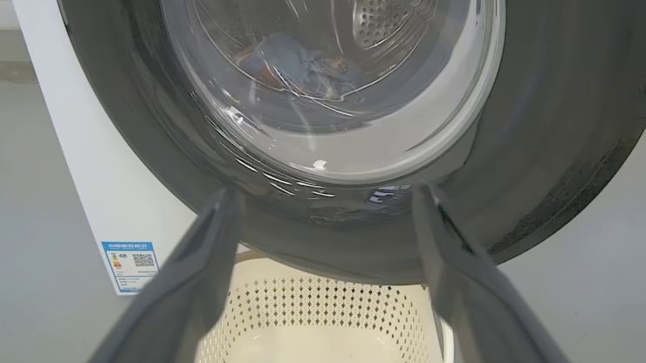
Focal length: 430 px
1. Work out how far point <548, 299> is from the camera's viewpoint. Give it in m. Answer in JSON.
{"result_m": 0.667}
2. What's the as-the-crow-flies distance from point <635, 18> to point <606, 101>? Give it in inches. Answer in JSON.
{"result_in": 2.0}
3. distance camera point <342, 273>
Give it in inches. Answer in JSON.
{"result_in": 16.1}
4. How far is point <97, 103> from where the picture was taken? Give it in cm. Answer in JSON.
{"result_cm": 43.5}
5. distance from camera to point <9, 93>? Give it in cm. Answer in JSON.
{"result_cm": 108.4}
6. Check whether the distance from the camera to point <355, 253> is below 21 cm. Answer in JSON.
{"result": false}
